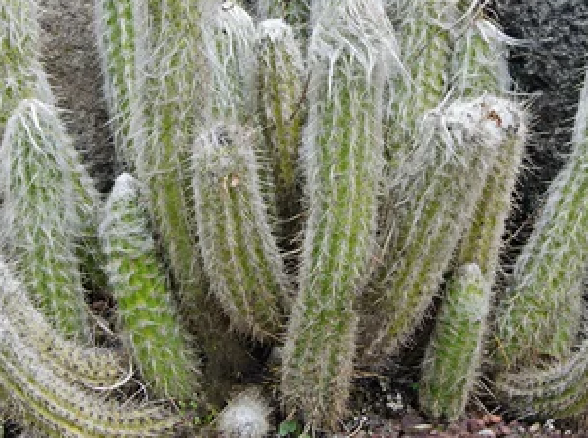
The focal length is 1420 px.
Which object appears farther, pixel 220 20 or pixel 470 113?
pixel 220 20

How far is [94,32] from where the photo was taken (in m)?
4.75

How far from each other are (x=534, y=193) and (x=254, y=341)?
3.38ft

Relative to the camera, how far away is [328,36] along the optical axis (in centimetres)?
344

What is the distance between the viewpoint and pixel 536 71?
4394 millimetres

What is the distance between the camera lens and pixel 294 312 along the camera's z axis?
12.2 ft

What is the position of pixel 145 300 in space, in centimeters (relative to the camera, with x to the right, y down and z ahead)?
(-41, 22, 392)

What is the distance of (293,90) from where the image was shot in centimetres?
398

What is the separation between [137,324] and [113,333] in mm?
211

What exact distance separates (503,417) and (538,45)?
1.17 meters

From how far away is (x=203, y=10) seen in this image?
3.71 metres

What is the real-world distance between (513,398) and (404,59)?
1044 millimetres

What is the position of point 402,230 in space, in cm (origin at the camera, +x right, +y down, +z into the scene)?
(28, 3, 368)

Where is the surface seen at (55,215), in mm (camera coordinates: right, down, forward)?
(-669, -12, 4018)

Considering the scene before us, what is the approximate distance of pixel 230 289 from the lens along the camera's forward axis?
12.3 ft

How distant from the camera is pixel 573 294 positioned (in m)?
4.07

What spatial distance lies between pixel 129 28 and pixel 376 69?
3.76 ft

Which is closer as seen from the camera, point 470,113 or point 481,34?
point 470,113

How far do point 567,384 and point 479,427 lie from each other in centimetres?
29

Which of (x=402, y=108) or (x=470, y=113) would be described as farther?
(x=402, y=108)

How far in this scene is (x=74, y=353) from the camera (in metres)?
3.90
